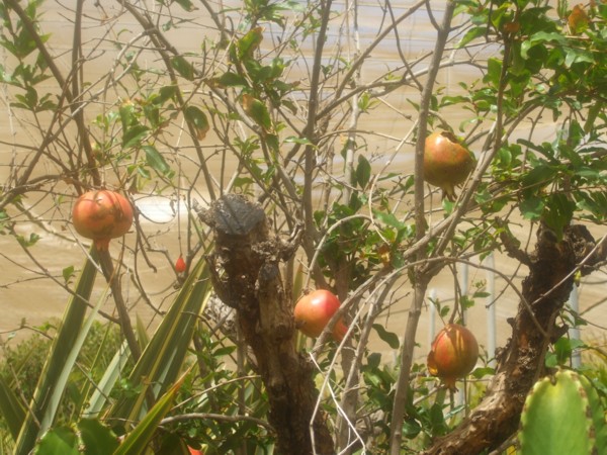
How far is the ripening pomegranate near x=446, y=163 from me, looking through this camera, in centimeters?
About 154.4 centimeters from the camera.

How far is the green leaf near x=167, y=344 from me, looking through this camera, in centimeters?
About 199.8 centimeters from the camera.

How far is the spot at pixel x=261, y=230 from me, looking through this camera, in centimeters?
About 154.1 centimeters from the camera.

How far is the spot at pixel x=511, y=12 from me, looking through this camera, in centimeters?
About 141.1 centimeters from the camera.

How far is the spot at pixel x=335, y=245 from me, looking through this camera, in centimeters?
About 178.2 centimeters from the camera.

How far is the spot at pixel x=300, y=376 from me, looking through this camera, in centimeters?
About 160.0 centimeters from the camera.

